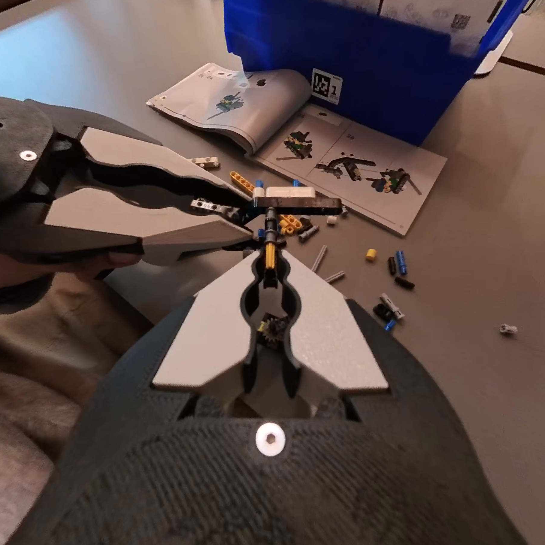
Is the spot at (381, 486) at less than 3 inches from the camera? Yes
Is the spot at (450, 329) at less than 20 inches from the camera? Yes
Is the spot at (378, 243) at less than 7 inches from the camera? No
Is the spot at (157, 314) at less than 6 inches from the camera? No
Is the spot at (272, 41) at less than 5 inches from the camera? No
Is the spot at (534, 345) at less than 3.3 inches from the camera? No
